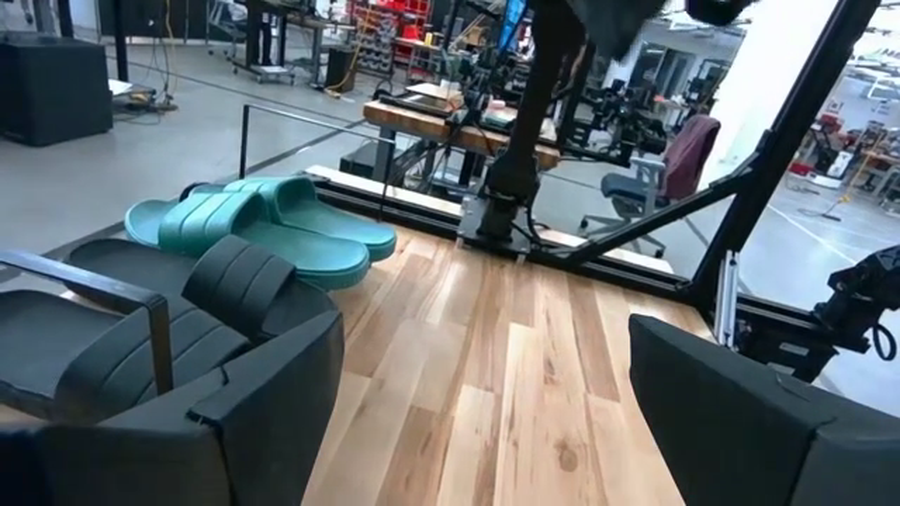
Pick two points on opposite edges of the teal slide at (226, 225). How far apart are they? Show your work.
Physical span: about 27.0 cm
Edge pixels: (137, 204), (369, 260)
Span in pixels = sqrt((369 - 137)^2 + (260 - 204)^2) = 239 px
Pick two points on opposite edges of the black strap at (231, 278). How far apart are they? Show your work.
Physical span: about 6.8 cm
Edge pixels: (200, 259), (271, 302)
Span in pixels = sqrt((271 - 200)^2 + (302 - 259)^2) = 83 px
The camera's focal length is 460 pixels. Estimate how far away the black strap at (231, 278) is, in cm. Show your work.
Distance = focal length * physical span / span in pixels = 460 * 6.8 / 83 = 37.7 cm
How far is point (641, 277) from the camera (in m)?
0.78
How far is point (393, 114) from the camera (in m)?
1.75
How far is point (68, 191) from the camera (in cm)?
231.1
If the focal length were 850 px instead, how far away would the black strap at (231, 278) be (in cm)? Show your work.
Distance = focal length * physical span / span in pixels = 850 * 6.8 / 83 = 69.6 cm
